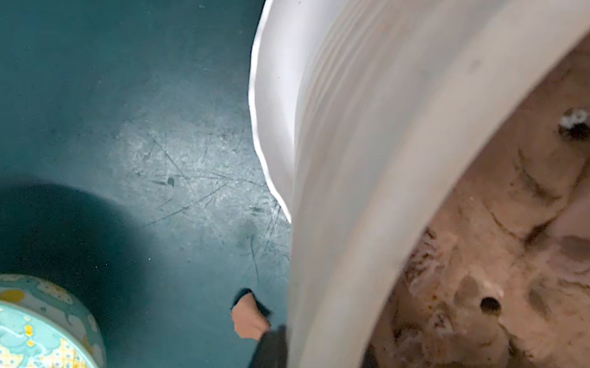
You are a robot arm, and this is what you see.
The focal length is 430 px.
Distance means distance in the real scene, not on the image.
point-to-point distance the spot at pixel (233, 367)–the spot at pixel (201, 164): 6 in.
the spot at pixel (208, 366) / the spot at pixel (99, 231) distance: 4 in.
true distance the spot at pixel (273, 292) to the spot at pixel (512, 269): 7 in.
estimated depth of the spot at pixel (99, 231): 10 in.
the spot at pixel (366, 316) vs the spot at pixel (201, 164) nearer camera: The spot at pixel (366, 316).
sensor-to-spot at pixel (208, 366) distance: 12 in.
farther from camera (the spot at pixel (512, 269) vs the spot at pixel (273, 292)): The spot at pixel (273, 292).
